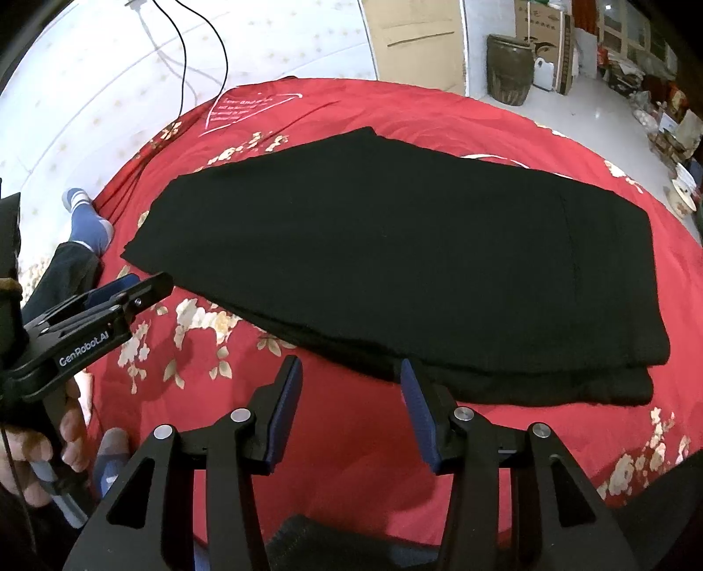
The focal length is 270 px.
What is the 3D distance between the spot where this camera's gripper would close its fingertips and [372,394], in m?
0.042

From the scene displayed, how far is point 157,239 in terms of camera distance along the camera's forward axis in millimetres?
283

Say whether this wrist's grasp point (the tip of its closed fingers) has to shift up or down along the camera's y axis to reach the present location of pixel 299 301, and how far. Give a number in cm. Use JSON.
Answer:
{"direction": "up", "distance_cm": 3.2}

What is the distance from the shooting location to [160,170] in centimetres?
38.7

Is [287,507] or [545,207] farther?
[545,207]

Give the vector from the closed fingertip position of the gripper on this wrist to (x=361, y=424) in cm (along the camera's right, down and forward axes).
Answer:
(0.6, 4.4, 2.3)

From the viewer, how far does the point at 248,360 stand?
0.618ft

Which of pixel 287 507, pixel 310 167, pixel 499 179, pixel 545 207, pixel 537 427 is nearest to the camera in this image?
pixel 537 427

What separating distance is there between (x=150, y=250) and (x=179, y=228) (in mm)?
57

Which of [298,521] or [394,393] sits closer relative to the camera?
[298,521]

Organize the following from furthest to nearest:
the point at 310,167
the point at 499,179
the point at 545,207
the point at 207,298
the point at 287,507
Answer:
the point at 310,167 > the point at 207,298 > the point at 499,179 > the point at 545,207 > the point at 287,507

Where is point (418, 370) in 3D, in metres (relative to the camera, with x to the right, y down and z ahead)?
(0.028, 0.031, 0.105)

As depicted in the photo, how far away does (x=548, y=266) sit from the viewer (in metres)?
0.152

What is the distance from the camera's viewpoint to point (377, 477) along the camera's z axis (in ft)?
0.444

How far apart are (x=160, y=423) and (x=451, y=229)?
0.969ft

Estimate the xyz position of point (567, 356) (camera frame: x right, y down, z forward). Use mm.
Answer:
(136, 39, 124)

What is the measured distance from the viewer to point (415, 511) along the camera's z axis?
119 mm

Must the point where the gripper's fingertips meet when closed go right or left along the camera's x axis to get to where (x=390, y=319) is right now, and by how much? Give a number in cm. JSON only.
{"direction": "right", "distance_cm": 2.5}

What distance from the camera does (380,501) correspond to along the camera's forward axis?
12.7 centimetres

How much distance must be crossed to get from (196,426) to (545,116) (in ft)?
7.211

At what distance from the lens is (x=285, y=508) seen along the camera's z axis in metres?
0.134

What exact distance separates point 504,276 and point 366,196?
0.129 m

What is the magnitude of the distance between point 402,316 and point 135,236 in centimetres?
40.1

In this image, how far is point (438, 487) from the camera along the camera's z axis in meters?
0.124

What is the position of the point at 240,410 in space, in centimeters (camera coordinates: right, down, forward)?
(-3.6, 3.8, 7.8)

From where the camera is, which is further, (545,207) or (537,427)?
(545,207)
